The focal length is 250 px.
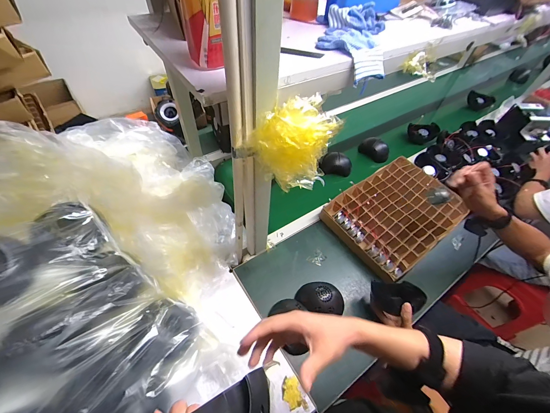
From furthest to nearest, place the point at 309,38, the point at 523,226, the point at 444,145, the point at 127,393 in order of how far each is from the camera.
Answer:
the point at 444,145, the point at 523,226, the point at 309,38, the point at 127,393

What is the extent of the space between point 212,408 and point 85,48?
110.44 inches

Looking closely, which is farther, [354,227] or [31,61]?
[354,227]

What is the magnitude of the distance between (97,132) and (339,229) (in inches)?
34.61

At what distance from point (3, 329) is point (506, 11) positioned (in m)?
1.483

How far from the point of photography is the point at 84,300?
0.476 m

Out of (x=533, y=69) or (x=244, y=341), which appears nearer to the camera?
(x=244, y=341)

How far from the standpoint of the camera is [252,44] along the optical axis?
31.0cm

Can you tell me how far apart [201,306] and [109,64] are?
8.241 ft

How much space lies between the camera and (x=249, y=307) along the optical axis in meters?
0.668

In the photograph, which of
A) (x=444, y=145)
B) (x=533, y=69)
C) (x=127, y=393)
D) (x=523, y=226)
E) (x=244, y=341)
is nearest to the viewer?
(x=244, y=341)

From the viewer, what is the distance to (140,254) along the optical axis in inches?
24.32

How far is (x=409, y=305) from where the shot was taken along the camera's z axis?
0.588m

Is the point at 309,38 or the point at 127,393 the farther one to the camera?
the point at 309,38

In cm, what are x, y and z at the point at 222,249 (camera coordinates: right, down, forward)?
(-15.4, 12.8, 74.1)

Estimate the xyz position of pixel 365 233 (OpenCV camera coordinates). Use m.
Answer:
(0.283, 0.086, 0.780)

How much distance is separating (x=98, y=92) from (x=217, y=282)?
8.136 ft

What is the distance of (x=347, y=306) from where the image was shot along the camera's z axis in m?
0.702

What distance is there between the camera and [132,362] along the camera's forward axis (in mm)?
472

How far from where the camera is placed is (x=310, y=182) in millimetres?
437

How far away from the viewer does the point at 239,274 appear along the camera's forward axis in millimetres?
738

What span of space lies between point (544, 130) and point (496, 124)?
0.189 meters

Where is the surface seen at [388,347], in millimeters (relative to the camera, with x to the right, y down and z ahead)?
(154, 190, 338)
